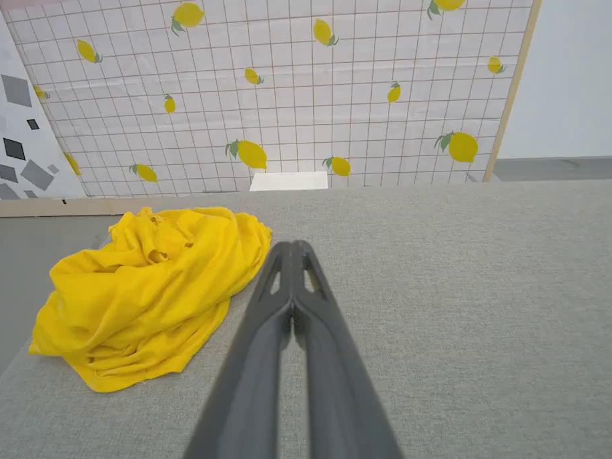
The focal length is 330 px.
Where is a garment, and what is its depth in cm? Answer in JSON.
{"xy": [133, 312], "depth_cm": 23.4}
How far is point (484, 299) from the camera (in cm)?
27.5
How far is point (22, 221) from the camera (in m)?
1.189
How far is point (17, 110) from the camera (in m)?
0.935
